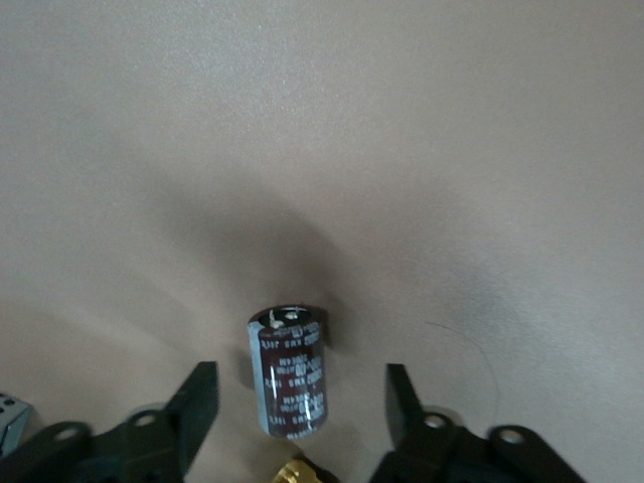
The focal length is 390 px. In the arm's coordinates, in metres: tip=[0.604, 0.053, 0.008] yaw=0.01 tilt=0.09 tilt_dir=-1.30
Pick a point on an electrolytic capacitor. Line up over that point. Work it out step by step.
Electrolytic capacitor: at (289, 373)
Spot straight below the gripper: (300, 393)
Error right in the picture ≈ -0.004 m
Error up in the picture ≈ 0.014 m
Picture right, in the arm's axes = (cos(yaw), sin(yaw)) = (cos(0.01), sin(0.01)) = (1.000, 0.010)
Picture up, in the arm's axes = (-sin(yaw), cos(yaw)) = (-0.010, 1.000)
Move = error right × picture right + error up × picture up = -0.004 × (1.000, 0.010) + 0.014 × (-0.010, 1.000) = (-0.004, 0.014) m
Target = tip + move = (0.604, 0.053) + (-0.004, 0.014) = (0.600, 0.067) m
Length of the move = √((-0.004)² + 0.014²) = 0.015 m
Already lined up (within 0.02 m)? 0.015 < 0.02, so yes
